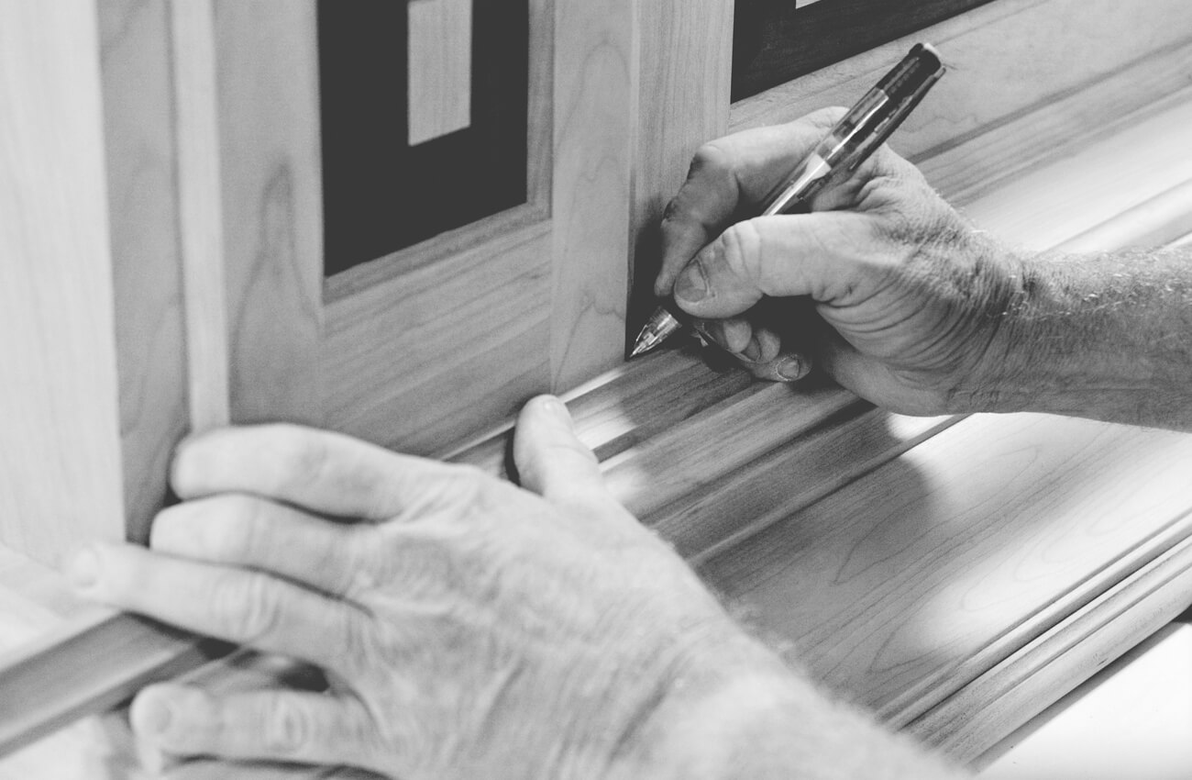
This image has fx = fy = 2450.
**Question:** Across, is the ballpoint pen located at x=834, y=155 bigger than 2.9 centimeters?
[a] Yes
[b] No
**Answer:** b

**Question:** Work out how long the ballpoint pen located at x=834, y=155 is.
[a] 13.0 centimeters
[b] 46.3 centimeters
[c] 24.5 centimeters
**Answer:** a

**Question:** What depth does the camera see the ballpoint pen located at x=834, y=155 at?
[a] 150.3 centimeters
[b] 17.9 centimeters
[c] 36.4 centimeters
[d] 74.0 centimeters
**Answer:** d

